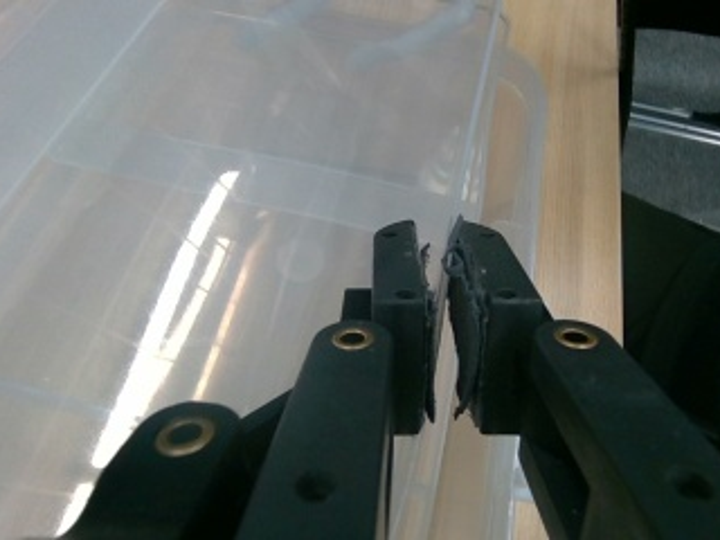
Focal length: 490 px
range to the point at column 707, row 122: 1115 mm
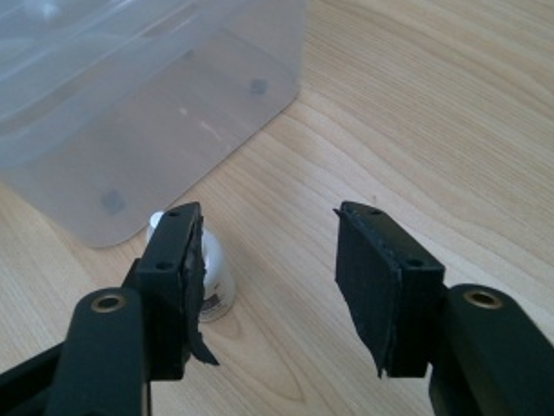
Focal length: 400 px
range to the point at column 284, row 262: 204 mm
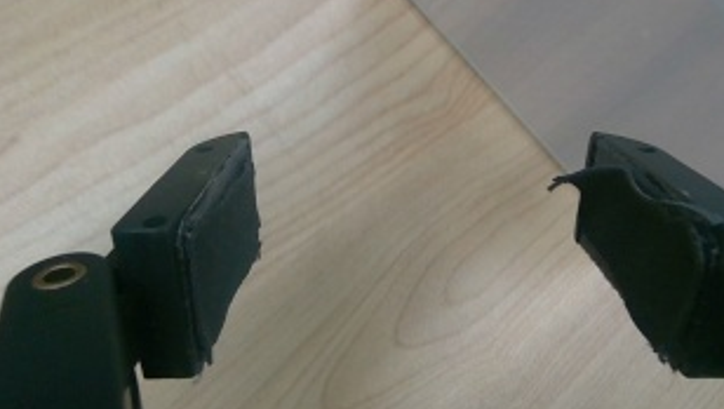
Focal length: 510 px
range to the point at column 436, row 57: 193 mm
